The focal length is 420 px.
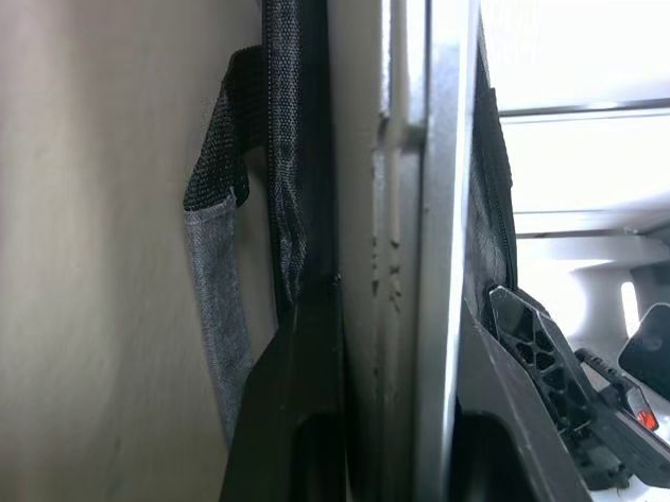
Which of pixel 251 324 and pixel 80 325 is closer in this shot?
pixel 80 325

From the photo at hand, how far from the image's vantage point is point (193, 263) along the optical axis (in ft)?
0.293

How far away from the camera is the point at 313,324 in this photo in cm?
7.2

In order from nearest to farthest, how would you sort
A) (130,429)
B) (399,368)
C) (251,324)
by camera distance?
(399,368), (130,429), (251,324)

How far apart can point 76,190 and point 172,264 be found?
0.023 metres

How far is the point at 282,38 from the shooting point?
85mm

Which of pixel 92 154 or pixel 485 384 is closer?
pixel 485 384

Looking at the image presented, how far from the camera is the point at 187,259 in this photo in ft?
0.301

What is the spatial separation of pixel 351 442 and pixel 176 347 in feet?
0.141

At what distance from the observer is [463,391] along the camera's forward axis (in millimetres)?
62

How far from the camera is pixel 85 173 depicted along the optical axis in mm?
83

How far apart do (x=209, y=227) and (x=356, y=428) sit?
2.02 inches

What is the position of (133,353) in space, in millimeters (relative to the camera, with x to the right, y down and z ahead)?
(-40, 20, 82)

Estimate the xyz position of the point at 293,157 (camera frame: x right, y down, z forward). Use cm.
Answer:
(-0.9, -2.0, 9.1)

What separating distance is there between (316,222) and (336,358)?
3.3cm

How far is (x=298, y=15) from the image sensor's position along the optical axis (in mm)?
84

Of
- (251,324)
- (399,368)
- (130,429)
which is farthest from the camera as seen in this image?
(251,324)

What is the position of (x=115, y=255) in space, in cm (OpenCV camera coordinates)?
(-4.4, 0.1, 8.3)

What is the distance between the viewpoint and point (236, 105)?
0.317ft

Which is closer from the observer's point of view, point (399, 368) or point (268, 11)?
point (399, 368)

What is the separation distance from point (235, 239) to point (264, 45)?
44 mm

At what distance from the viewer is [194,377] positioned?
0.090m

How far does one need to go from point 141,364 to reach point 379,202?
59 millimetres
